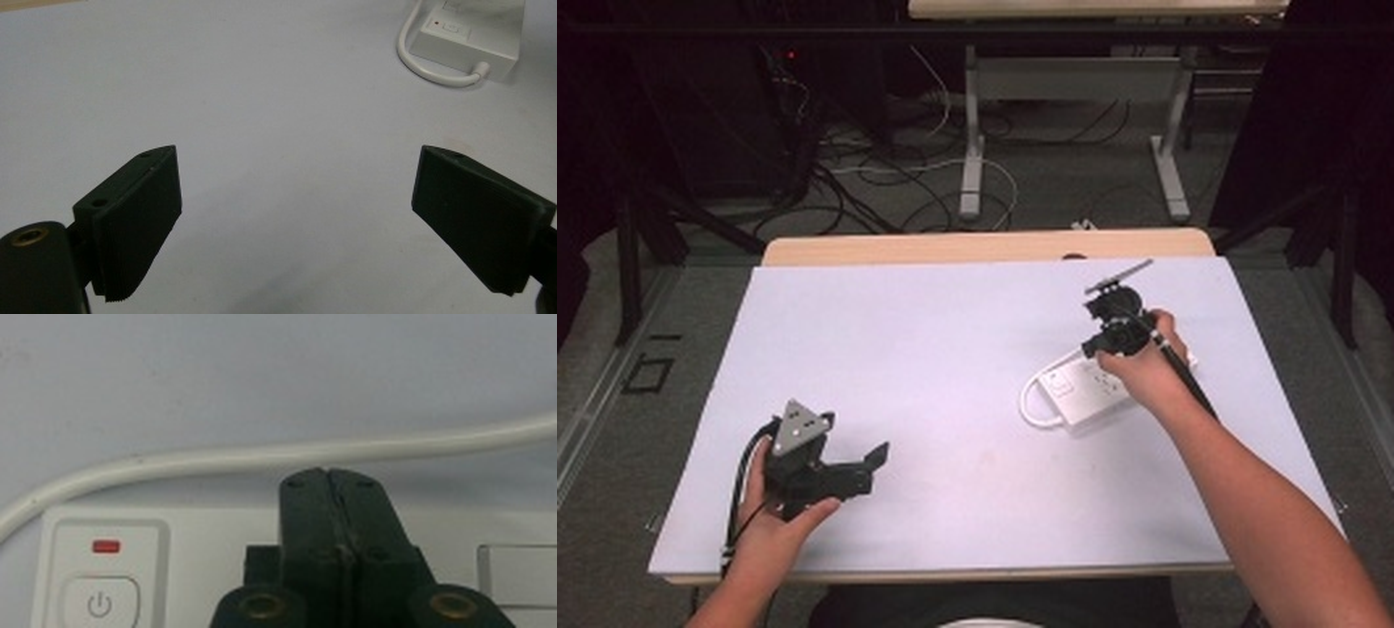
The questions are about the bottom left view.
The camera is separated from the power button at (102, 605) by 0.127 meters.
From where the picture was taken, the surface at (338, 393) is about 0.162 meters away.
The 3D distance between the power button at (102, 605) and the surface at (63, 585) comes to 0.011 meters.
